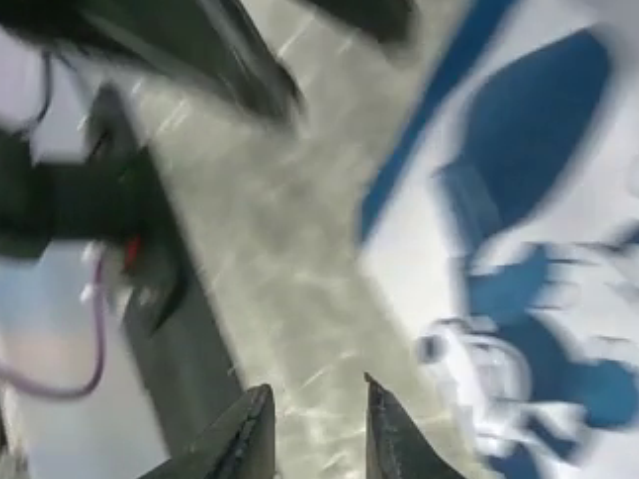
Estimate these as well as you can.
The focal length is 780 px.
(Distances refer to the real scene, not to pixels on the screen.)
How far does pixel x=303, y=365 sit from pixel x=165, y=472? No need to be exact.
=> 30 cm.
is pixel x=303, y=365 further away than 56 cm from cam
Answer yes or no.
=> No.
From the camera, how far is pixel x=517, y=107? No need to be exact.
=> 27 cm.
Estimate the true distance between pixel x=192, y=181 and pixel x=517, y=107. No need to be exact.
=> 28 cm.
